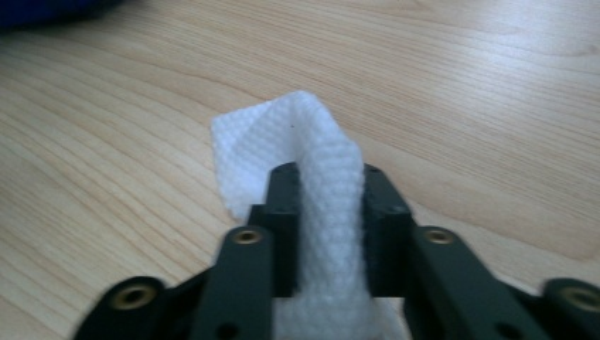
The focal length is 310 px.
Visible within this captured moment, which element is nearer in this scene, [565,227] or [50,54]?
[565,227]

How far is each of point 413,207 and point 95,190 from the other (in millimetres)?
126

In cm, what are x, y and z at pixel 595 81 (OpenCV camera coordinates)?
(13.2, -3.9, 13.6)

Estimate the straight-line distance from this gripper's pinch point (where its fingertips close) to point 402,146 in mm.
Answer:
40

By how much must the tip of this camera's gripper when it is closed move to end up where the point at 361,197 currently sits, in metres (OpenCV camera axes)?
(0.008, 0.001, -0.029)

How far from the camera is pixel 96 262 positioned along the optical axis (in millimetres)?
110

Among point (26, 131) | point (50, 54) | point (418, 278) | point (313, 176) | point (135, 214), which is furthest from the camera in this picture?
point (50, 54)

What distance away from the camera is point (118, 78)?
0.156m

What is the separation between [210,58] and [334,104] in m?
0.071

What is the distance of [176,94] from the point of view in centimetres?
14.8

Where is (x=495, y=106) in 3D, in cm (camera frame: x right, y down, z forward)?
(8.6, -2.7, 13.3)

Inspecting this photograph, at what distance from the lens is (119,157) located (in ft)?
0.433

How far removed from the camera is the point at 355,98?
5.52 inches

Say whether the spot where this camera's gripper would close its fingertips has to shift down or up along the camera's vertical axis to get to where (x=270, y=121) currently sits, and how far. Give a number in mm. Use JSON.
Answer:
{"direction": "up", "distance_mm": 24}

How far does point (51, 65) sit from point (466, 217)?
21.4 centimetres

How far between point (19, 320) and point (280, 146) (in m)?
0.105

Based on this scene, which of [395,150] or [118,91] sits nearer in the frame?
[395,150]

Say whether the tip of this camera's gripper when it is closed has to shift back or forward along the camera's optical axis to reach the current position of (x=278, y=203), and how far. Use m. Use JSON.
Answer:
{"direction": "back", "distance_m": 0.037}

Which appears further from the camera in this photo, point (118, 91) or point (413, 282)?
point (118, 91)

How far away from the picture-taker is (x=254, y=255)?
6.2 centimetres

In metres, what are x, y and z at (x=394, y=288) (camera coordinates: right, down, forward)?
(0.023, 0.029, 0.074)

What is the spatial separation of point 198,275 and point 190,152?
76mm

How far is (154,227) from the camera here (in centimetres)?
11.6

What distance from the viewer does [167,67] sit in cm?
15.8

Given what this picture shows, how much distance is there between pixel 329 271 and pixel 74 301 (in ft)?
0.299

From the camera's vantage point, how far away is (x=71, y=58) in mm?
166

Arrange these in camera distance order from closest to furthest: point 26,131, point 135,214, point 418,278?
point 418,278 < point 135,214 < point 26,131
